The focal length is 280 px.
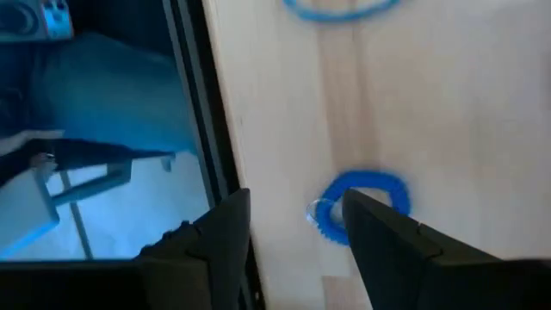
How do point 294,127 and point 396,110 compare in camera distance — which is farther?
point 294,127

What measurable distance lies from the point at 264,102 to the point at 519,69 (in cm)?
13.2

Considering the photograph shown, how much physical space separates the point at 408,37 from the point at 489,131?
0.205 ft

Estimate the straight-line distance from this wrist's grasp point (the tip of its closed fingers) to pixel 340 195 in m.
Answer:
0.07

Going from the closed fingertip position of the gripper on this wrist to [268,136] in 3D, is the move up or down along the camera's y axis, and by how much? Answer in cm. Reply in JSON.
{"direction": "up", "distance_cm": 3.0}

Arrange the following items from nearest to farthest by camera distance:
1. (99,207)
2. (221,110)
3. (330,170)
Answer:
(330,170) → (221,110) → (99,207)

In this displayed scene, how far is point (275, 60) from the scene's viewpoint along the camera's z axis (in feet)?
0.57

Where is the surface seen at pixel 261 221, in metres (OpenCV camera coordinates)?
(-0.009, 0.050, 0.204)

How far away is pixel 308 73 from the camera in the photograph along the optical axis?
0.552 feet

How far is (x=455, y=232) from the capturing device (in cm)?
15.5

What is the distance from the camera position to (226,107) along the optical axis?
0.639 ft

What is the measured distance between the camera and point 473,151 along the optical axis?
0.14 metres

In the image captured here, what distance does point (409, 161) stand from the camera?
0.16 m

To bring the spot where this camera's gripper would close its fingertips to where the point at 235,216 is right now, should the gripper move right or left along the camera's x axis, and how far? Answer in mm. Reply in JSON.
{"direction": "left", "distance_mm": 22}

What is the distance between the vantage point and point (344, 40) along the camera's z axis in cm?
15.6

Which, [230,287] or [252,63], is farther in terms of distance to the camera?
[252,63]

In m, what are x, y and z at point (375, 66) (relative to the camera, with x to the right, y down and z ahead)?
(0.056, -0.047, 0.153)

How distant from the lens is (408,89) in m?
0.15

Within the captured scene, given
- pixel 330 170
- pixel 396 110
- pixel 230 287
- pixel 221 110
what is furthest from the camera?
pixel 221 110

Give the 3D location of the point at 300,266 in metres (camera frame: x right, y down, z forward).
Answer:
(0.018, 0.081, 0.199)

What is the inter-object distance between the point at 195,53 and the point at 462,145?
0.17 metres

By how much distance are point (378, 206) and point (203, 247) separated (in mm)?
55

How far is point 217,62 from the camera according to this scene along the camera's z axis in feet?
0.62

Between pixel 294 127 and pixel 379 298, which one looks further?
pixel 294 127

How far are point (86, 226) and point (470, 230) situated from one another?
5.437ft

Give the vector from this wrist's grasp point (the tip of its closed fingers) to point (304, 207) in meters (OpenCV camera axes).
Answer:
(0.010, 0.018, 0.079)

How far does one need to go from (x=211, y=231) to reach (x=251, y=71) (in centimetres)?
13.4
